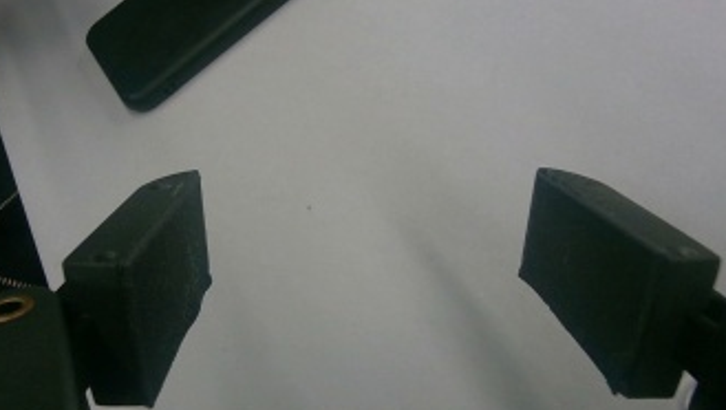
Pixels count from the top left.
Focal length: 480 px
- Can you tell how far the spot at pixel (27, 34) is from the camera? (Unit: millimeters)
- about 297mm
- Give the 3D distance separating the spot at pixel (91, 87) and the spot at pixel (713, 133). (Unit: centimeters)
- about 28.1cm
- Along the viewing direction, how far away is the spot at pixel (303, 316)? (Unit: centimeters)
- about 16.8cm
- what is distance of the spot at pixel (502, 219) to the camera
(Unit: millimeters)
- about 165mm
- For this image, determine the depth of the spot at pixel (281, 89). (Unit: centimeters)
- about 21.6cm
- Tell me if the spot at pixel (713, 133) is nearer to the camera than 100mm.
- no
